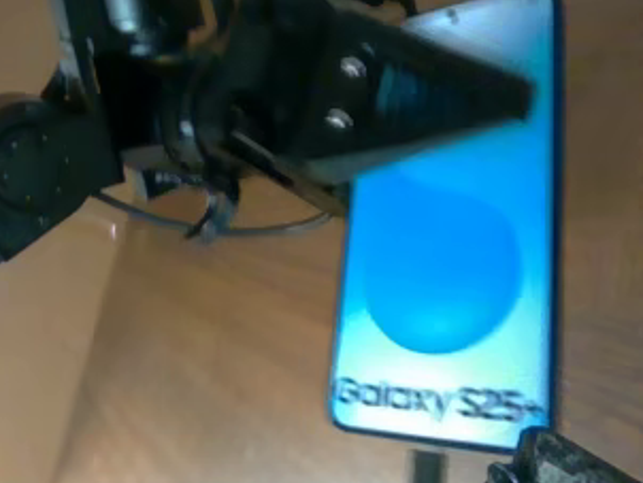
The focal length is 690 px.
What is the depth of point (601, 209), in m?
0.336
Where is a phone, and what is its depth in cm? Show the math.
Pixel: (450, 281)
Edges: (349, 209), (558, 218)
Apparent size = √((558 − 349)² + (218 − 209)²) = 209 px
Actual size ≈ 7.3 cm
Distance = focal length × actual size ÷ apparent size = 690 × 7.3 ÷ 209 = 24.1 cm
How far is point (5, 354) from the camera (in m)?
0.934
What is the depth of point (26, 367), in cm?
94.8
